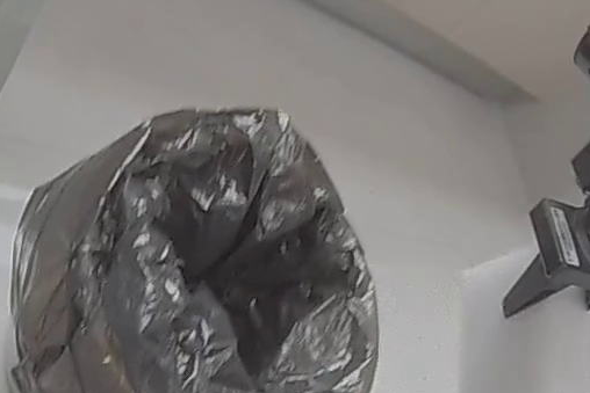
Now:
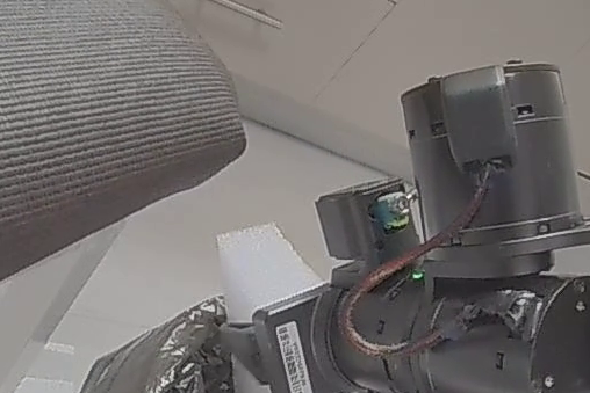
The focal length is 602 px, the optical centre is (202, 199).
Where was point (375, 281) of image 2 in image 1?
moved
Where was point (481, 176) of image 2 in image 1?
moved
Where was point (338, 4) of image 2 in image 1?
out of view
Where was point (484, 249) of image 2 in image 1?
moved
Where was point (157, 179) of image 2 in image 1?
out of view
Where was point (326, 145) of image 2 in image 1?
out of view
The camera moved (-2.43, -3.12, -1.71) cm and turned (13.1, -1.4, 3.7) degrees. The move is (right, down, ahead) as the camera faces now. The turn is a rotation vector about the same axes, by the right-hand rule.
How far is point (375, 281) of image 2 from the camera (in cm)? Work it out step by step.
Same point in image 1: it moved, so can't triangulate
Depth ≈ 23.2 cm
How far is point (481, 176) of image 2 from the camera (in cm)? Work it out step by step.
Same point in image 1: it moved, so can't triangulate
Depth ≈ 17.9 cm
